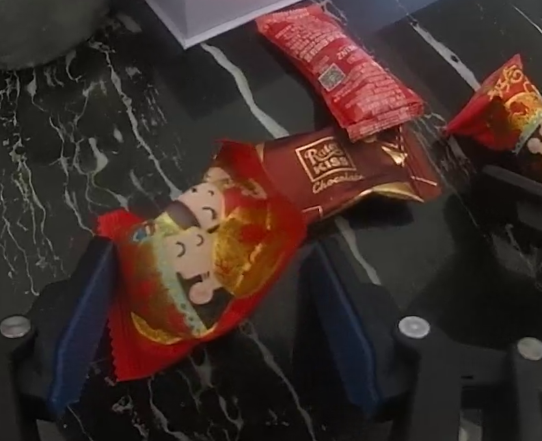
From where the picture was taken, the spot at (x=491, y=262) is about 13.9 centimeters away.
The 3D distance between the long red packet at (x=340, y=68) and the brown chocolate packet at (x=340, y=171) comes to 4.1 centimeters.
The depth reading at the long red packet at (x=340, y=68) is 14.5 centimeters.
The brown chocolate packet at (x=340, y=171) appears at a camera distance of 13.2 centimeters.
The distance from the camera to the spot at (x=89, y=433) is 10.6 centimeters.
